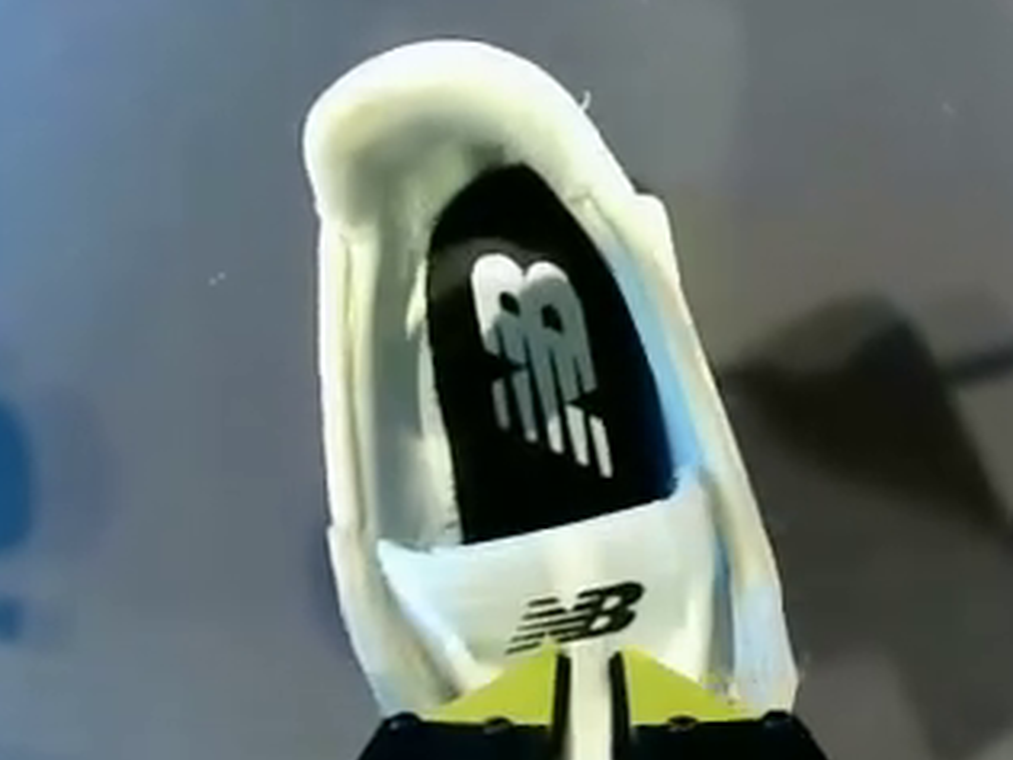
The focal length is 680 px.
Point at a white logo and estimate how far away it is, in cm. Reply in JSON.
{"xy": [530, 319], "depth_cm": 17.2}
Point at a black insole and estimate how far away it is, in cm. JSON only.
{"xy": [546, 389], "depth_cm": 17.2}
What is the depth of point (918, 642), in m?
0.205
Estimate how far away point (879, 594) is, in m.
0.206
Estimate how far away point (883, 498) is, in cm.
20.7
